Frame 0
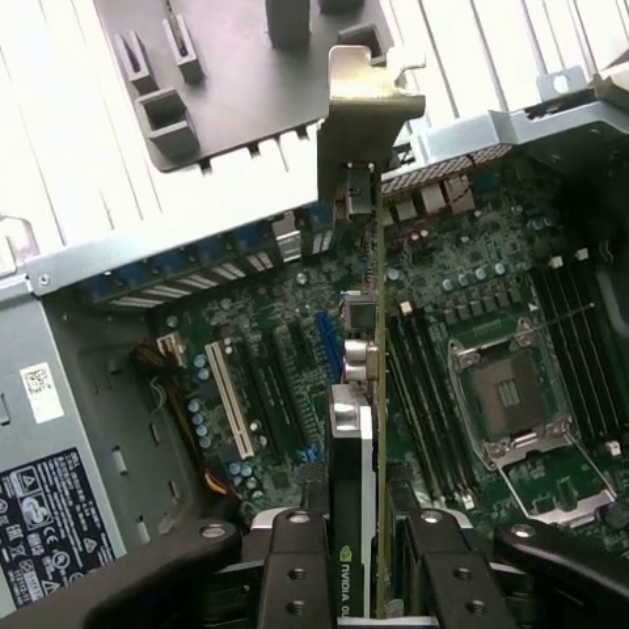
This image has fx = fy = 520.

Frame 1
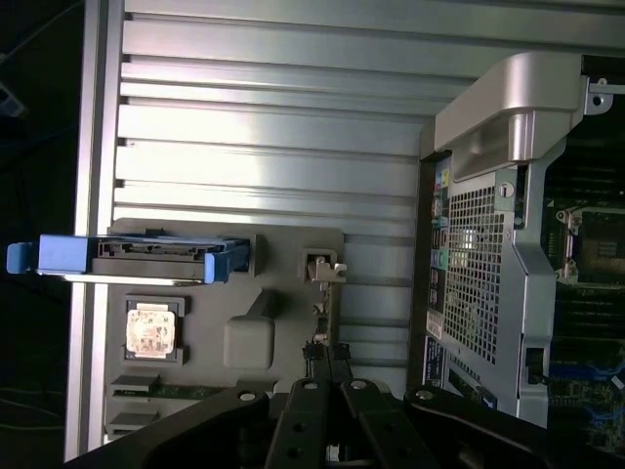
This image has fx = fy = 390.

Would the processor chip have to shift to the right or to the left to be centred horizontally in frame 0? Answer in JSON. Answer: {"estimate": "left"}
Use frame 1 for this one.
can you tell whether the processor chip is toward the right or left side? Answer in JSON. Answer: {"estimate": "left"}
